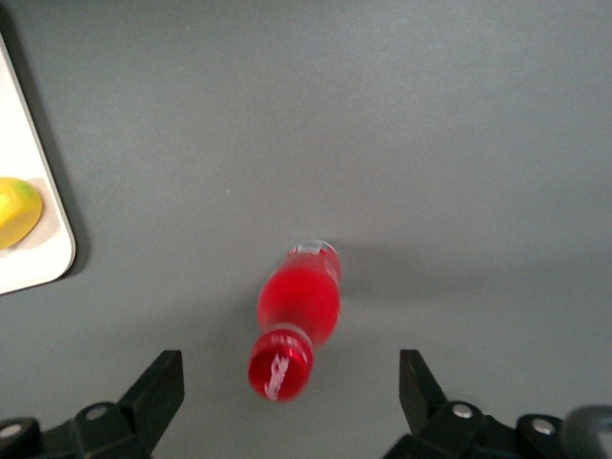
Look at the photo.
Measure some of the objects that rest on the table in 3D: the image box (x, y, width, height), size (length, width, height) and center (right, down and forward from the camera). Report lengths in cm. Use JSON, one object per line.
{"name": "red bottle", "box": [249, 240, 92, 161], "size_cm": [4.6, 4.2, 17.5], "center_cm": [0.0, 3.8, 24.1]}

